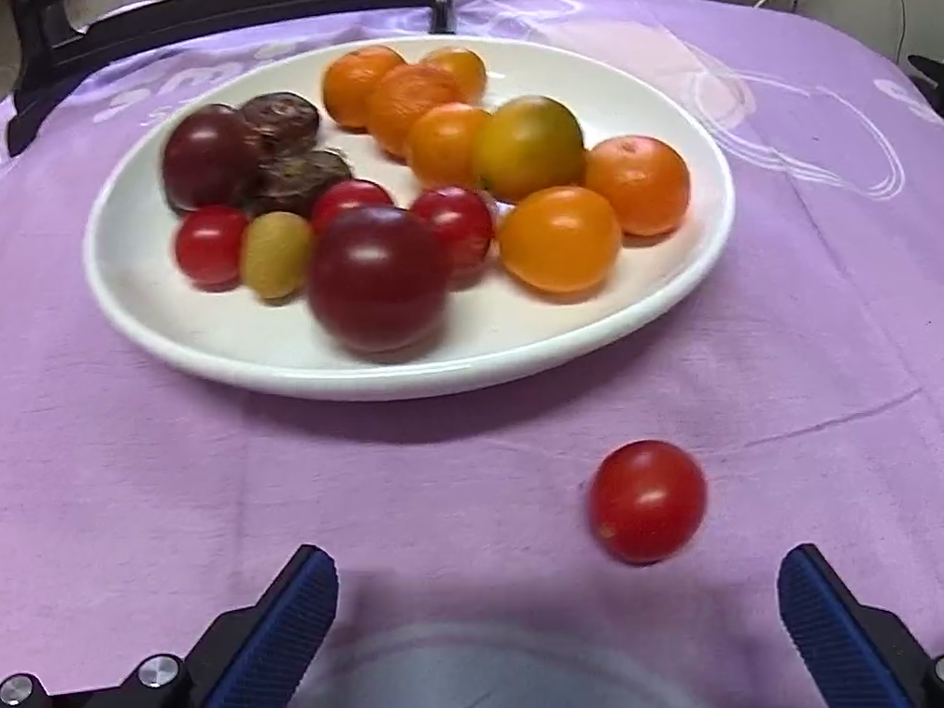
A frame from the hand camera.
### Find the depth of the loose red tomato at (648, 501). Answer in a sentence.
Measured from the camera, the loose red tomato at (648, 501) is 13.3 cm away.

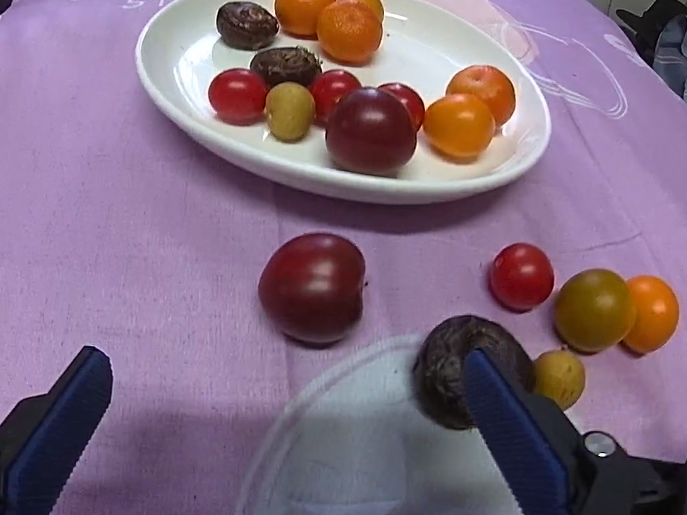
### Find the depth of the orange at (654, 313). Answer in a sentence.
Measured from the camera, the orange at (654, 313) is 15.4 cm away.

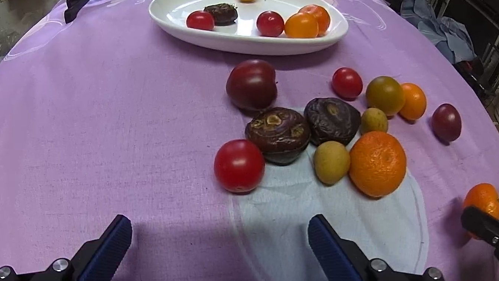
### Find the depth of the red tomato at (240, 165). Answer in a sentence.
Measured from the camera, the red tomato at (240, 165) is 12.5 cm away.

